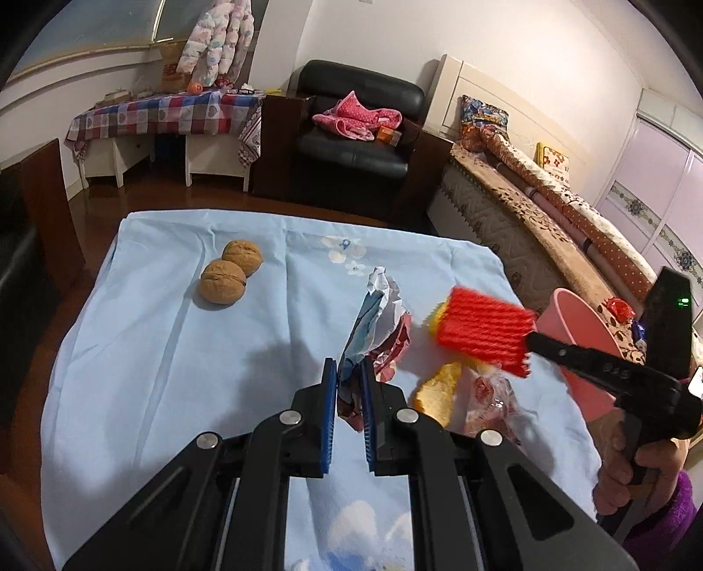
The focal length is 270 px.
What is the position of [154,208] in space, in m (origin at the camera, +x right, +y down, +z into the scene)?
(-0.961, -0.444, 1.034)

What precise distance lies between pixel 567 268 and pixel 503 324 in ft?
1.81

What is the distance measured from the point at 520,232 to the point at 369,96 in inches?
47.45

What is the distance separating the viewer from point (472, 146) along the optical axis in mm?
1306

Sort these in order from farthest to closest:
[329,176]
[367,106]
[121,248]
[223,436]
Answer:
1. [367,106]
2. [329,176]
3. [121,248]
4. [223,436]

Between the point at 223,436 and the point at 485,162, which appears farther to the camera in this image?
the point at 485,162

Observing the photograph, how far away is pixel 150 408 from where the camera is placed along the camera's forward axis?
0.426ft

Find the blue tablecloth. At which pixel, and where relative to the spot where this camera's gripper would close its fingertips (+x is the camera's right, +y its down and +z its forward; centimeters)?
(144, 352), offset (-14.8, 0.4, 2.2)

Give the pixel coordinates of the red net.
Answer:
(483, 329)

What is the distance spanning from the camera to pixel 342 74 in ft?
3.96

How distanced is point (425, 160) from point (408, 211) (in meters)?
0.29

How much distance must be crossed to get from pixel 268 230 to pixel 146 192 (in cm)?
142.6

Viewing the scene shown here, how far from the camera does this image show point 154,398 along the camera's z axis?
0.14 meters

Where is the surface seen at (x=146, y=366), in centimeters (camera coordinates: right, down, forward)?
(-14.2, 4.8, 14.7)

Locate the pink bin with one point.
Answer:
(567, 312)

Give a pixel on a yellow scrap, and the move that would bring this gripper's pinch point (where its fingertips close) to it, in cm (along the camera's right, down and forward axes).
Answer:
[440, 391], offset (7.1, 3.8, 6.3)

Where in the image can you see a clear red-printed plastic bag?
(491, 395)

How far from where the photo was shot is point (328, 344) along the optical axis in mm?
209

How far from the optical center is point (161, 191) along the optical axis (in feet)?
3.74

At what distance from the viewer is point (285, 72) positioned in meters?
1.23

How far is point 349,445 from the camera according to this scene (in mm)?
157

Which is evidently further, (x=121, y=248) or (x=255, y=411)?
(x=121, y=248)
